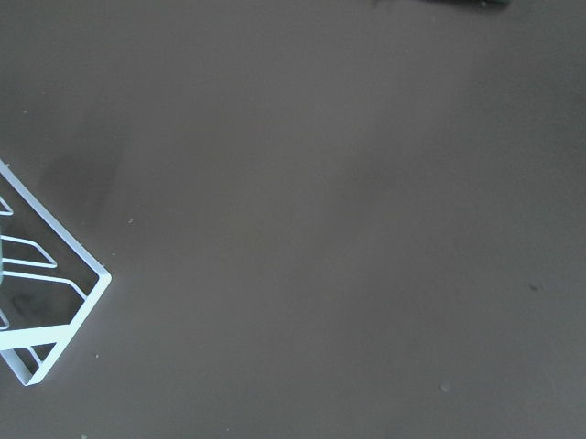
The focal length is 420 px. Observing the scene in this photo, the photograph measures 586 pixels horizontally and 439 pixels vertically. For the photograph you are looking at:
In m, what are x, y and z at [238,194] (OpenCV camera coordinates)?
(-0.048, -0.021, 0.368)

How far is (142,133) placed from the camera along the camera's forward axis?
16.10 inches

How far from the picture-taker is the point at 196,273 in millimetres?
370

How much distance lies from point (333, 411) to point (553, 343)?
160mm

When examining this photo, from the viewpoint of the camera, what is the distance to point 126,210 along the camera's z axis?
1.319ft

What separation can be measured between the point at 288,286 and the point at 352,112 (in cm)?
15.2

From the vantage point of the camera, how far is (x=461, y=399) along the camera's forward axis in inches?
11.53

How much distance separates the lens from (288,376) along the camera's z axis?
333mm

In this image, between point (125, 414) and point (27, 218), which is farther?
point (27, 218)

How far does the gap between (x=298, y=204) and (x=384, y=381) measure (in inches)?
5.93

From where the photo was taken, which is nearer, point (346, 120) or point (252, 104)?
point (346, 120)

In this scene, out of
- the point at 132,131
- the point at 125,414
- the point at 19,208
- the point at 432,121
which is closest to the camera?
the point at 432,121

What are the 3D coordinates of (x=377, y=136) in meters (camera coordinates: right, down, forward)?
(0.066, -0.065, 0.336)

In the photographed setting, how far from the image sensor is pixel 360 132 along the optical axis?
13.44 inches

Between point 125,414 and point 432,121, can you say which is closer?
point 432,121

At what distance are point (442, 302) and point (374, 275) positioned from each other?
5.1 cm

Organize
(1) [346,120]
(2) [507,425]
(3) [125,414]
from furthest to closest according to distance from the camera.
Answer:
(3) [125,414] > (1) [346,120] > (2) [507,425]

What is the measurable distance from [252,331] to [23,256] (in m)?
0.250

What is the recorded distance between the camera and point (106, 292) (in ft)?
1.301

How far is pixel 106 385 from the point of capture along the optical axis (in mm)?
383

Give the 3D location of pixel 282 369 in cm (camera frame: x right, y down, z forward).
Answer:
(-0.9, 12.0, 33.5)

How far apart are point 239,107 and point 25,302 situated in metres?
0.292

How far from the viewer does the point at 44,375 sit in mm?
403
